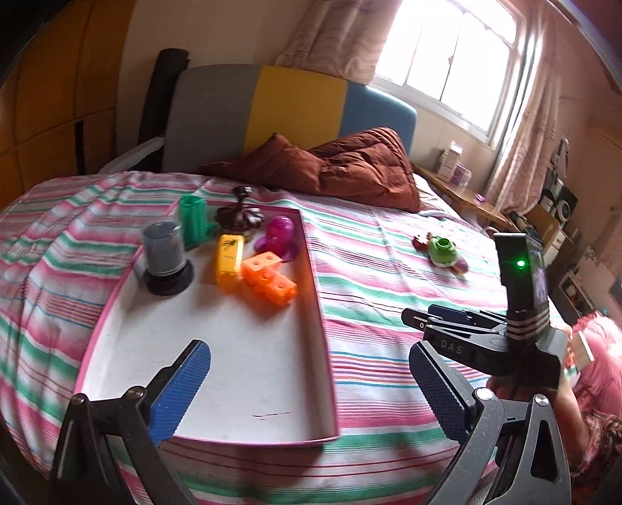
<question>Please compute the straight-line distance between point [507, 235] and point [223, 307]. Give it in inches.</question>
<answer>Around 10 in.</answer>
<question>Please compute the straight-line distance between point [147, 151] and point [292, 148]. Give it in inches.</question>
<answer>Around 27 in.</answer>
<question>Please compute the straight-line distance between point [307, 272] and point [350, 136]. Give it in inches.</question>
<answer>Around 25 in.</answer>
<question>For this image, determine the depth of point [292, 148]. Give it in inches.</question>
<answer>Around 17 in.</answer>
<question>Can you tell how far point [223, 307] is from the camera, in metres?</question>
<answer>Around 0.22 m.</answer>
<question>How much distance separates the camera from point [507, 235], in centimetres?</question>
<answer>Around 12 cm.</answer>
